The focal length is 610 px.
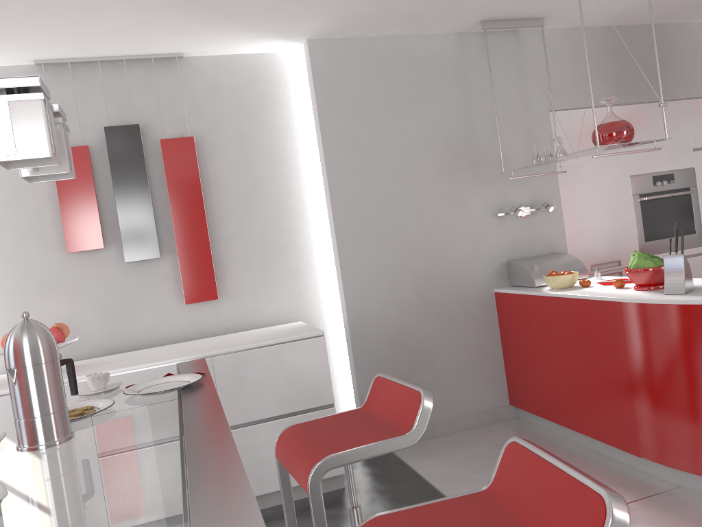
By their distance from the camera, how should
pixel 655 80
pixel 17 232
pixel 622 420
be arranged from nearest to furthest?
1. pixel 622 420
2. pixel 17 232
3. pixel 655 80

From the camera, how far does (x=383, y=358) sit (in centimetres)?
386

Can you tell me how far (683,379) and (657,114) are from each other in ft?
8.32

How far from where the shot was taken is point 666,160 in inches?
177

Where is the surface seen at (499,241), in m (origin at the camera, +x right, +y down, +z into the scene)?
(1.00, -0.15, 4.10)

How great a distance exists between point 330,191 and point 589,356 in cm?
177

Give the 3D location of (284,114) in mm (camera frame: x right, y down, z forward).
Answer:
(-429, -958, 3904)

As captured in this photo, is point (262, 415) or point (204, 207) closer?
point (262, 415)

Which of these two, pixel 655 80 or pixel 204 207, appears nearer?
pixel 204 207

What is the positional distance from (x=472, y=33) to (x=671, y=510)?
3.02 m

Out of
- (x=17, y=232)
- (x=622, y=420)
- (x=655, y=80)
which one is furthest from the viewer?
(x=655, y=80)

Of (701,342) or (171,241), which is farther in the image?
(171,241)

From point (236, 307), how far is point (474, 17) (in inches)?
92.0

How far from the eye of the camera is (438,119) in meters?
3.98

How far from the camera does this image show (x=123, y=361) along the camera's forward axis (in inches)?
125

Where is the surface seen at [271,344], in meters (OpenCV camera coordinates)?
(-0.42, 0.42, 3.19)

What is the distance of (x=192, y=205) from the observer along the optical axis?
12.1 feet

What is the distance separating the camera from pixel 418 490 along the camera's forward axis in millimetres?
3174

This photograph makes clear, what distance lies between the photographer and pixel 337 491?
130 inches

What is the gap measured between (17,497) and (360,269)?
291cm

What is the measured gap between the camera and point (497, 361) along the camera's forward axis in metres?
4.09

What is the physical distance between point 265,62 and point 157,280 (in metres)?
1.53

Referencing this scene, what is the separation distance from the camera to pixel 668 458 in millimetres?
2807
